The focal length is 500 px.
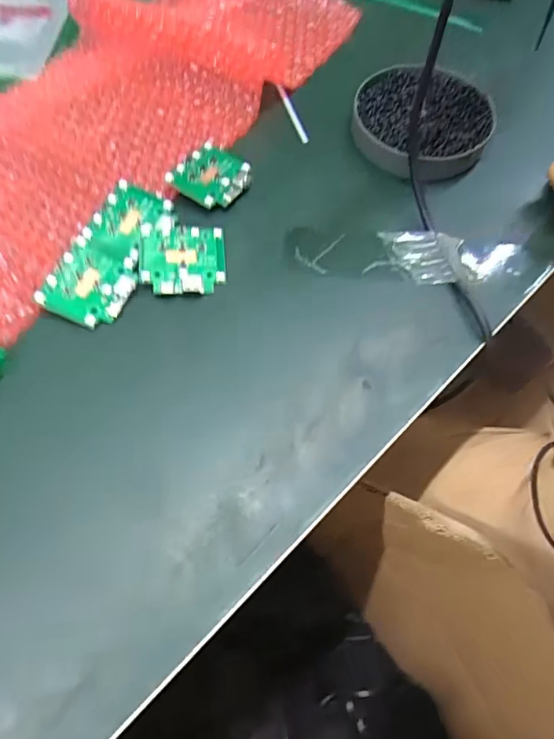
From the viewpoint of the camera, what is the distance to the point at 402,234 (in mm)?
368

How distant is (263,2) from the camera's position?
48.5cm

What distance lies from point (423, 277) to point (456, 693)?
19.56 inches

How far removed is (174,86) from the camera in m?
0.443

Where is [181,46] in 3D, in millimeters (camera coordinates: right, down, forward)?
(-81, -276, 422)

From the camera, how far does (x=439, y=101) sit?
1.360 ft

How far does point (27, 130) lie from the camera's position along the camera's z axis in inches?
16.01

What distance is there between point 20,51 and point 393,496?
0.513 m

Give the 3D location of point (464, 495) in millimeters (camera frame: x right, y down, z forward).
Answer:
(193, 130, 513)

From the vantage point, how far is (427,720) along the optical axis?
0.668m

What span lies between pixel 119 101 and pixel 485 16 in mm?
379

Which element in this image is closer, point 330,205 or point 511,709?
point 330,205

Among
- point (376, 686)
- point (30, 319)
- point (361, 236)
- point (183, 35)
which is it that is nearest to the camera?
point (30, 319)

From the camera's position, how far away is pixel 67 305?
33.8cm

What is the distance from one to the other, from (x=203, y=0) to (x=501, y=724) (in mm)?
759

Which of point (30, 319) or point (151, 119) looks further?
point (151, 119)

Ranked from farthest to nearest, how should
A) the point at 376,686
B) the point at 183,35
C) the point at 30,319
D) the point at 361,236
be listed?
the point at 376,686 → the point at 183,35 → the point at 361,236 → the point at 30,319

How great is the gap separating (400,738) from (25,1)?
967 mm

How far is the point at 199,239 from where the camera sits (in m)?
0.363

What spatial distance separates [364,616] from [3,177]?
2.415 ft

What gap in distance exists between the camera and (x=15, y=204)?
37.2 cm

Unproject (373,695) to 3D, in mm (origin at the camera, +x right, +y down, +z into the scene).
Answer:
(134, 450, 690)

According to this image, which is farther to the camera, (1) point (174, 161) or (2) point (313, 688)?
(2) point (313, 688)
